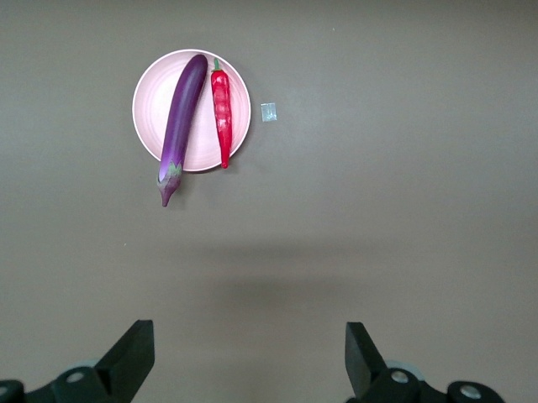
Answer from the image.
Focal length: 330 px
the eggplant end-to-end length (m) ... 0.237
